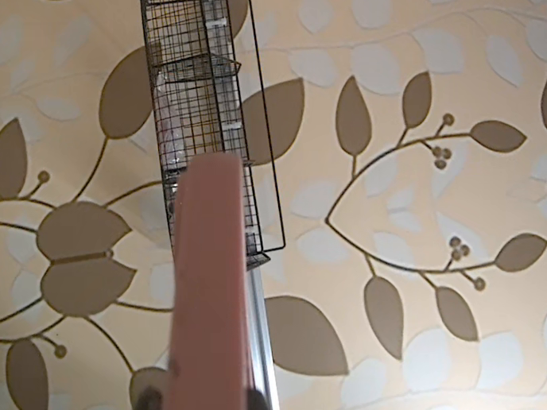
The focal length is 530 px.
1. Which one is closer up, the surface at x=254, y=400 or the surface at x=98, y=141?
The surface at x=254, y=400.
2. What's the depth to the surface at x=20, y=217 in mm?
747mm.
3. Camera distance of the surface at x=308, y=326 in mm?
809mm.
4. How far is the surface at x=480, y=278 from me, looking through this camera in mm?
852mm.
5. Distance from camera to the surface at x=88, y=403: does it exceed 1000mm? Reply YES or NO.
NO.
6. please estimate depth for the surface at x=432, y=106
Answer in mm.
837mm.
